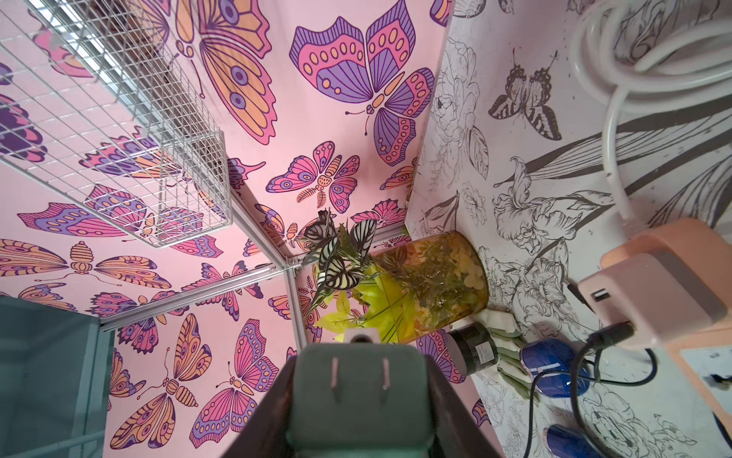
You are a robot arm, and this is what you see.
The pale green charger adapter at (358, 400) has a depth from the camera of 7.1 cm.
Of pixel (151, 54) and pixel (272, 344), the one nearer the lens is pixel (151, 54).
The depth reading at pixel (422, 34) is 37.0 cm.
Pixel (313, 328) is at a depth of 75.6 cm.
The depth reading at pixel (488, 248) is 38.9 cm.
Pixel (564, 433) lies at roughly 30.5 cm from the camera.
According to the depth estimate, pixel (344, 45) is 35.3 cm from the camera.
